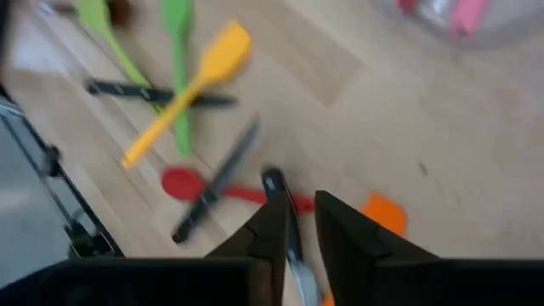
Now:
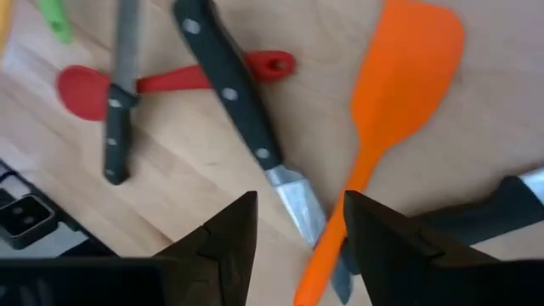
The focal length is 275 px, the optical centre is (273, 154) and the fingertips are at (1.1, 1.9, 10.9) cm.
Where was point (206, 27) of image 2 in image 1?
[278, 186]
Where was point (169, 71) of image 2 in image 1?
[243, 189]
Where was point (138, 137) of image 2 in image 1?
[205, 218]
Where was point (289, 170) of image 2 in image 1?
[303, 265]
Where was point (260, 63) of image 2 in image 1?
[300, 204]
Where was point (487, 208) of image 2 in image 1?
out of view
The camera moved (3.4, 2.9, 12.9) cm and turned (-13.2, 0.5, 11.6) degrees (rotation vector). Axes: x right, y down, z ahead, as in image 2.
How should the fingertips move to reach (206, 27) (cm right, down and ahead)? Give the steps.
In image 1: (278, 186)
Lens distortion: small
Without the rotation = (278, 186) rotated by (13.2, -0.5, -11.6) degrees = (276, 121)
Disparity in y = 121 - 27 = 94 px
Pixels from centre = 121 - 154 = -33 px
Depth = (focal length * move down - pixels from centre * move ahead) / disparity = (275 * 2.9 - (-33) * 12.9) / 94 = (797.5 - (-425.7)) / 94 = 1223.2 / 94 = 13.0 cm
Right of the camera = (x - centre x) * depth / focal length = (206 - 273) * 13.0 / 275 = -3.2 cm
Down from the camera = (y - centre y) * depth / focal length = (27 - 154) * 13.0 / 275 = -6.0 cm
From the fingertips = (right, down, depth) - fingertips = (-3.2, -6.0, 13.0) - (1.1, 1.9, 10.9) = (-4.3, -7.9, 2.1) cm
Would closing now pinch that exact spot? no
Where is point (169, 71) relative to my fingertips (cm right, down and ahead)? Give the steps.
In image 1: (243, 189)
Lens distortion: small
Without the rotation = (243, 189) rotated by (13.2, -0.5, -11.6) degrees = (242, 131)
Disparity in x = 242 - 169 = 73 px
Pixels from centre = 242 - 273 = -31 px
Depth = (focal length * move right - pixels from centre * move ahead) / disparity = (275 * 3.4 - (-31) * 12.9) / 73 = (935 - (-399.9)) / 73 = 1334.9 / 73 = 18.3 cm
Right of the camera = (x - centre x) * depth / focal length = (169 - 273) * 18.3 / 275 = -6.9 cm
Down from the camera = (y - centre y) * depth / focal length = (71 - 154) * 18.3 / 275 = -5.5 cm
From the fingertips = (right, down, depth) - fingertips = (-6.9, -5.5, 18.3) - (1.1, 1.9, 10.9) = (-8.0, -7.4, 7.4) cm
Would closing now pinch that exact spot? no
